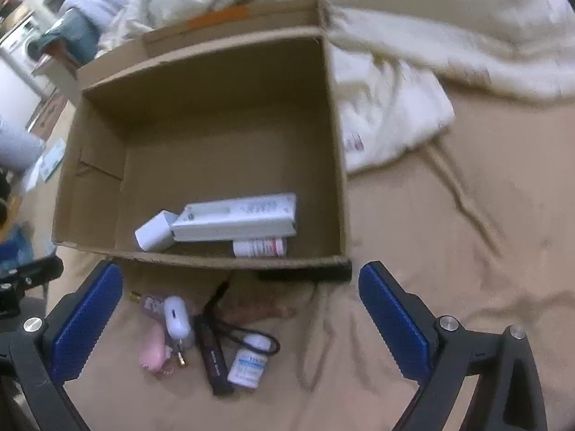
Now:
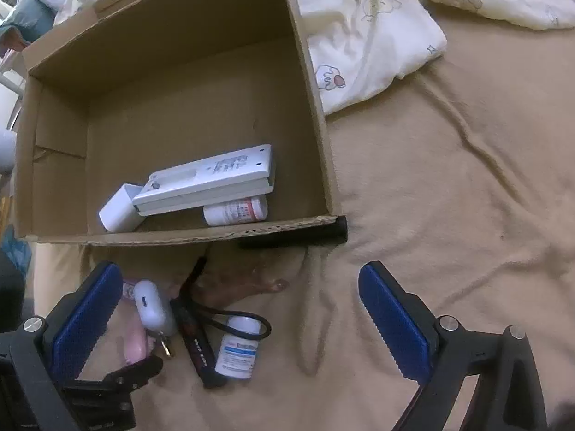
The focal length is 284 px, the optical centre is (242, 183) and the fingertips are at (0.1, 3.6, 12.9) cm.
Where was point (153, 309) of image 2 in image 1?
[180, 321]
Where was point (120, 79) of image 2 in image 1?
[164, 114]
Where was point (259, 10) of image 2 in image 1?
[300, 76]
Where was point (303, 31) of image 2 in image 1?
[337, 99]
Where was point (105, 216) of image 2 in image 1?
[141, 236]
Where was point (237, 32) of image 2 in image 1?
[278, 92]
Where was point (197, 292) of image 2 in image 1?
[218, 311]
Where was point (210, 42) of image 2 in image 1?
[252, 96]
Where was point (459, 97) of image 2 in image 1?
[459, 166]
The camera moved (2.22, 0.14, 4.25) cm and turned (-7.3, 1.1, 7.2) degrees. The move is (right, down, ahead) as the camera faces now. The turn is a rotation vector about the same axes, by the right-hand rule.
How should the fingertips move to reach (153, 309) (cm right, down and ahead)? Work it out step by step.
Same point in image 1: (180, 321)
Lens distortion: too large to triangulate
Depth by eye ≈ 18.7 cm
Right of the camera ≈ -6.6 cm
Down from the camera ≈ 9.2 cm
Offset = (right, down, depth) − fingertips = (-6.6, 9.2, 18.7) − (0.1, 3.6, 12.9) = (-6.7, 5.6, 5.8) cm
Would the fingertips close on that exact spot? no
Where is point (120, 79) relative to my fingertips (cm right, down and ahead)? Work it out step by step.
Same point in image 1: (164, 114)
Lens distortion: too large to triangulate
Depth by eye ≈ 29.2 cm
Right of the camera ≈ -14.3 cm
Down from the camera ≈ -12.1 cm
Offset = (right, down, depth) − fingertips = (-14.3, -12.1, 29.2) − (0.1, 3.6, 12.9) = (-14.4, -15.7, 16.3) cm
Would the fingertips close on that exact spot? no
